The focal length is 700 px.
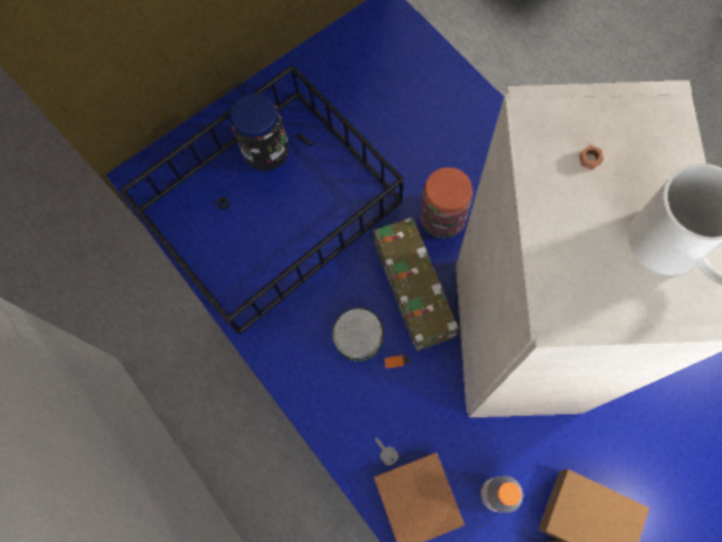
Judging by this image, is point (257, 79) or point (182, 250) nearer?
point (182, 250)

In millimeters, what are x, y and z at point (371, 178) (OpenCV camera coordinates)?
(19, -169, 1270)

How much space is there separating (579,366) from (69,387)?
1.079 m

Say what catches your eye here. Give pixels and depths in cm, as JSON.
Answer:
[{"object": "mug", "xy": [703, 213], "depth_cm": 61.7}, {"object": "jar", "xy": [259, 131], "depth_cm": 115.2}, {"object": "can", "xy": [358, 334], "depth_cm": 114.7}]

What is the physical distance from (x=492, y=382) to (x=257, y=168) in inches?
24.95

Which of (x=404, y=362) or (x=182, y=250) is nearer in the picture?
(x=404, y=362)

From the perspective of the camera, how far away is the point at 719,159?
215.0cm

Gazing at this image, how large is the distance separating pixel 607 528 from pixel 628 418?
0.185m

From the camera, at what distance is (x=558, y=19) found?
7.643 feet

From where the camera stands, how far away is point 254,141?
1.170m

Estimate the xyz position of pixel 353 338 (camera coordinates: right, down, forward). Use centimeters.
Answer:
(-1.1, 10.9, 114.5)

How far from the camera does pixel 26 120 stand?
228.2 cm

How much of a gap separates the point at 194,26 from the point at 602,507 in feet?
3.207

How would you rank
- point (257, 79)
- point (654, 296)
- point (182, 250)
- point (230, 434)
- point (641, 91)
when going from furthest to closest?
1. point (230, 434)
2. point (257, 79)
3. point (182, 250)
4. point (641, 91)
5. point (654, 296)

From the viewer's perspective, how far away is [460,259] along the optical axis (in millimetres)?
1136

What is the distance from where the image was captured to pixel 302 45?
1364 mm

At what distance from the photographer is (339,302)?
47.28 inches

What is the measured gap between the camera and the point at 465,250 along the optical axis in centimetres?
106.7
